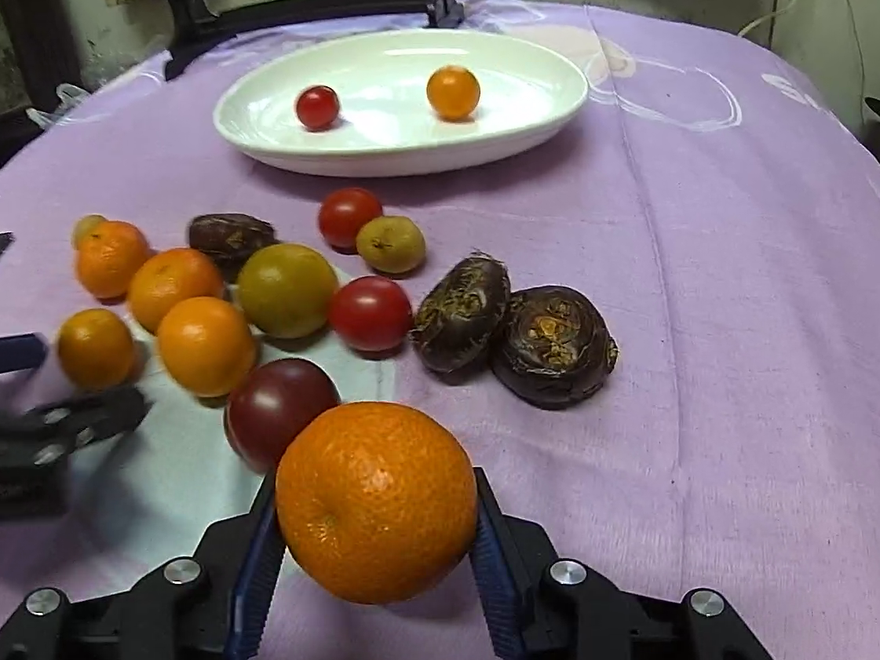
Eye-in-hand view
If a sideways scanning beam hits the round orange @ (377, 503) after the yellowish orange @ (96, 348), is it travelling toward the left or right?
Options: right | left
right
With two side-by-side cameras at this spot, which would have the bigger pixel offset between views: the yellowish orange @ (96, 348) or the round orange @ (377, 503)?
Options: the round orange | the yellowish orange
the round orange
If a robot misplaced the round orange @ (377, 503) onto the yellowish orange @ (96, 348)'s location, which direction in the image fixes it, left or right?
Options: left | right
right
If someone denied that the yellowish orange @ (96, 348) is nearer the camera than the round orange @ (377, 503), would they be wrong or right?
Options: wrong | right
right
